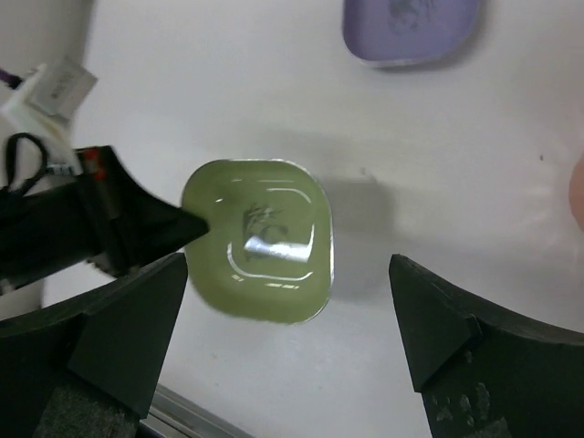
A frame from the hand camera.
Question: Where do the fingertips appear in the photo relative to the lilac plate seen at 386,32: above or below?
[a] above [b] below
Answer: b

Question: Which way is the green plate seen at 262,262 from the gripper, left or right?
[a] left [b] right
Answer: a

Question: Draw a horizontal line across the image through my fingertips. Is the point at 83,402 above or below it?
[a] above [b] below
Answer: b

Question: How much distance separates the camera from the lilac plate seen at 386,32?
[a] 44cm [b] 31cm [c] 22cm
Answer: a

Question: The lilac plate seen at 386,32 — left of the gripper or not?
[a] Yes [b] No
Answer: b

